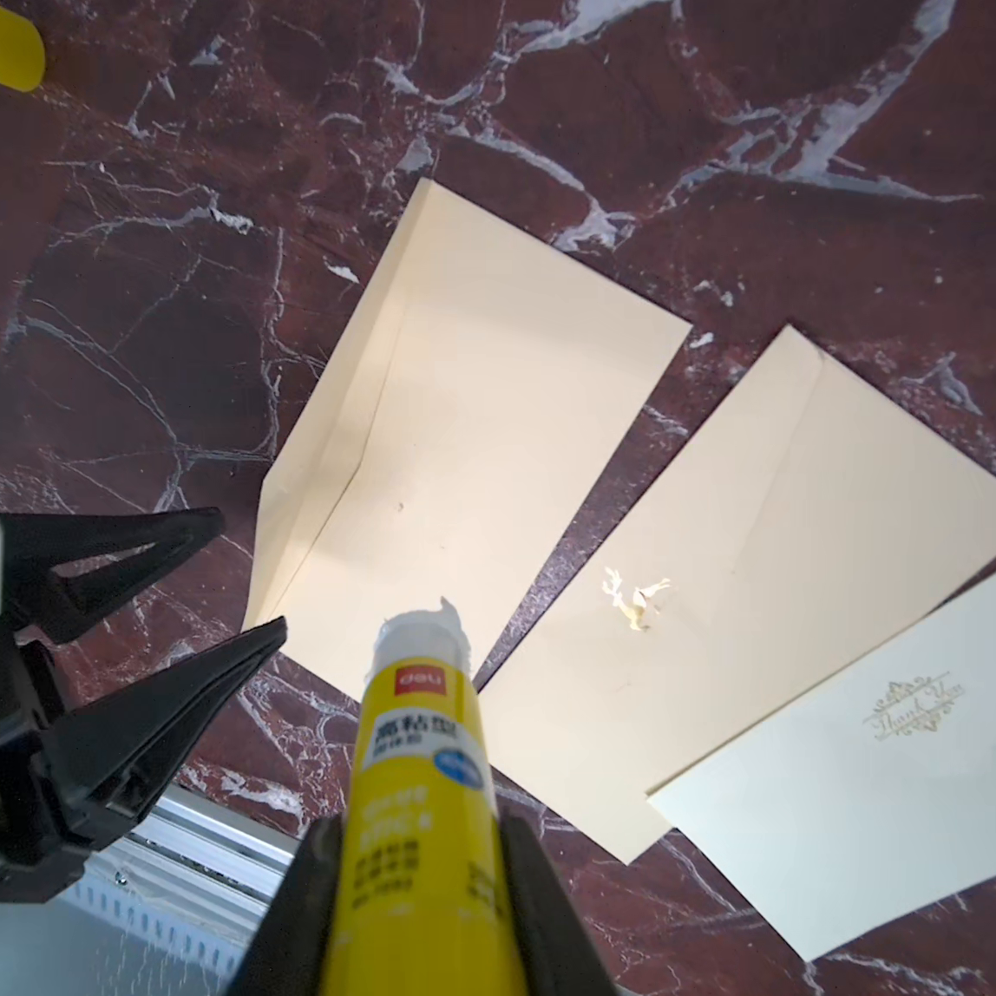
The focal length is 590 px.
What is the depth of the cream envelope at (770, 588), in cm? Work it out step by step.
Real span ~ 21.8 cm
Edge pixels: (573, 822), (914, 419)
Apparent span = sqrt((914 - 573)**2 + (822 - 419)**2) = 528 px
Depth = focal length * real span / apparent span = 590 * 21.8 / 528 = 24.4 cm
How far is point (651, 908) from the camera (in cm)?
30.0
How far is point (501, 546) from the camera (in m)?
0.261
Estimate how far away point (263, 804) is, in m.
0.349
